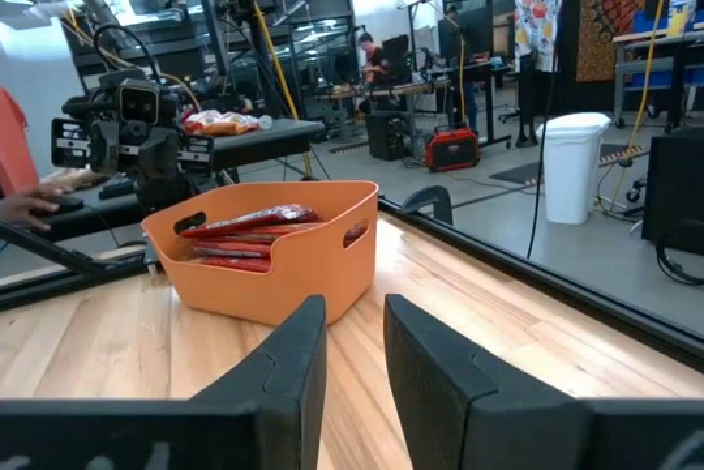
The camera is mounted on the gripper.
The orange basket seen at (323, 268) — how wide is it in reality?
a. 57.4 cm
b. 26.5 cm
b
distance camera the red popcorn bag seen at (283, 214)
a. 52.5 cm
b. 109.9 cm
a
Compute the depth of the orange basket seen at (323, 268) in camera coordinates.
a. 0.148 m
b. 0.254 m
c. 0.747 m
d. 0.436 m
d
